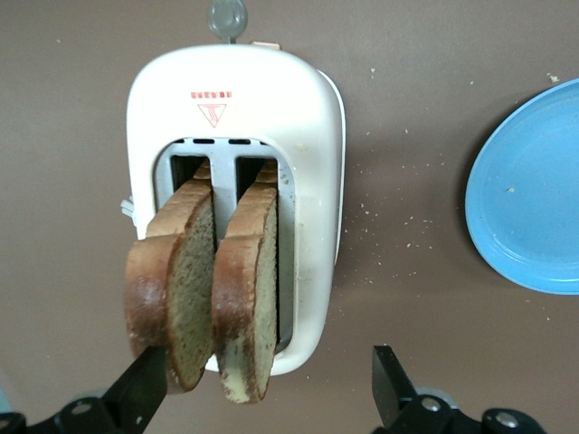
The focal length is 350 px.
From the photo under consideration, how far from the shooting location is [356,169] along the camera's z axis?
0.353 meters

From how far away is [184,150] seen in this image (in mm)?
211

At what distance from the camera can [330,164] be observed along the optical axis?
206 mm

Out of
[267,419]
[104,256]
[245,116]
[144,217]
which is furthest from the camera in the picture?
[267,419]

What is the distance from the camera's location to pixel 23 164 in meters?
0.410

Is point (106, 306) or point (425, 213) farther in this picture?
point (106, 306)

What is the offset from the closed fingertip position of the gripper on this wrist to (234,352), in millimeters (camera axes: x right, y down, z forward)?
(-15, -4, -9)

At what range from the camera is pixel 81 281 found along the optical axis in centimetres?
45.1

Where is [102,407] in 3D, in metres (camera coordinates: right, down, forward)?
(-0.057, 0.056, 0.105)

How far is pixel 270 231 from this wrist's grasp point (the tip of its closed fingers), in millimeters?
61

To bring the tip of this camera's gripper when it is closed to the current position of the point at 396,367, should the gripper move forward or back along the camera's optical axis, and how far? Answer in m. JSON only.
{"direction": "back", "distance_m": 0.036}

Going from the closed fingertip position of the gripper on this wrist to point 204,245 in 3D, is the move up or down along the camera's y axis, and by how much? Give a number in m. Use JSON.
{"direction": "up", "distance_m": 0.048}

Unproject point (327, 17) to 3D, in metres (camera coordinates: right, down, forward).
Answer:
(0.032, -0.184, 0.315)

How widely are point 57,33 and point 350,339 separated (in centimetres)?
45.9

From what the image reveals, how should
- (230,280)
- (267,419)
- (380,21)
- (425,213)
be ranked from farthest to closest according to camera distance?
1. (267,419)
2. (425,213)
3. (380,21)
4. (230,280)

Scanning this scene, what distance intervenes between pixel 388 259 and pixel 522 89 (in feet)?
0.660

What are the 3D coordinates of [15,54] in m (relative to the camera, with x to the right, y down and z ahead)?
(-0.294, -0.177, 0.370)

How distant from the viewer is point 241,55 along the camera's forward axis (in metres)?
0.189

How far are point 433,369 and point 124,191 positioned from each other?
0.417m

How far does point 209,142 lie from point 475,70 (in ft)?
0.826

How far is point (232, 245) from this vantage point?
15.9 cm

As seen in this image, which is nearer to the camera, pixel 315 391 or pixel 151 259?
pixel 151 259

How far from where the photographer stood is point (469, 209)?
326mm

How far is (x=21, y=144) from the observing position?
1.319ft

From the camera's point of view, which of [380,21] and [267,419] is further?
[267,419]

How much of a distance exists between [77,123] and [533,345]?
56.0 cm
